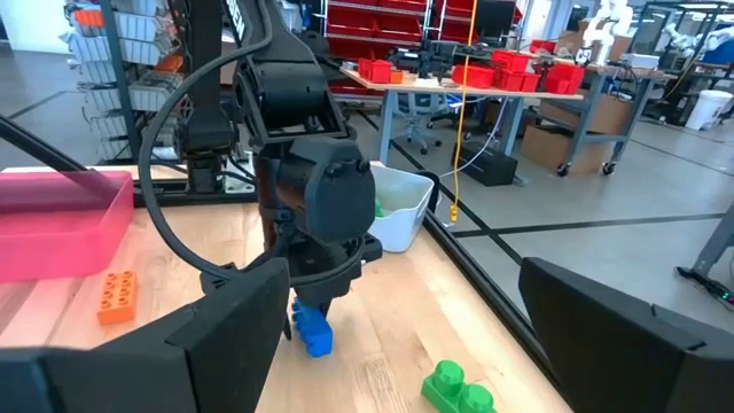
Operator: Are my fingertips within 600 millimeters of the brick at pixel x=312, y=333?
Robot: Yes.
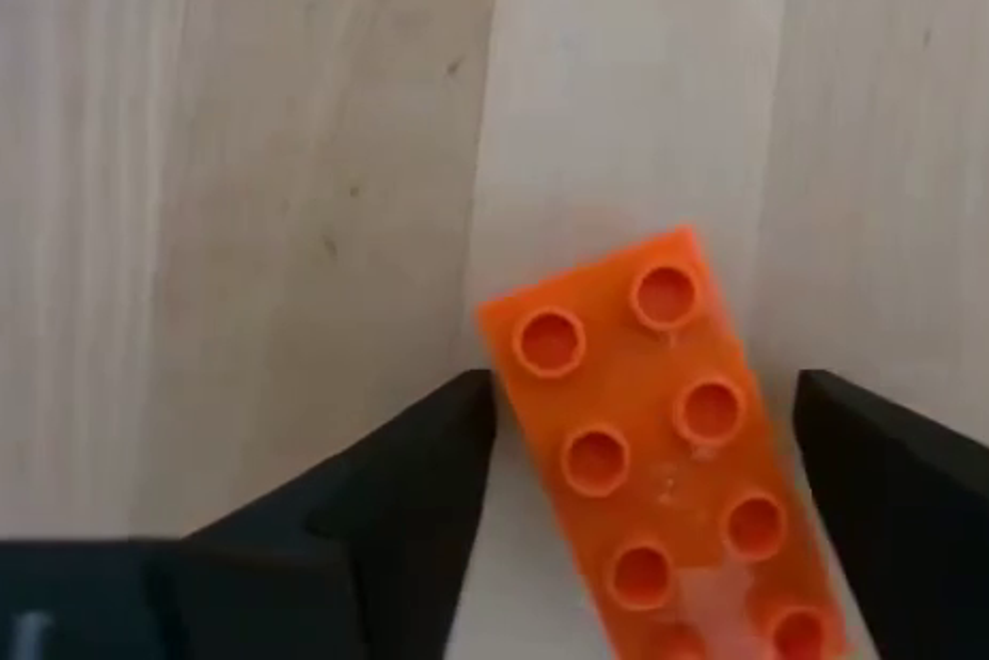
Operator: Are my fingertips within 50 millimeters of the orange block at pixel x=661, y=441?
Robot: Yes.
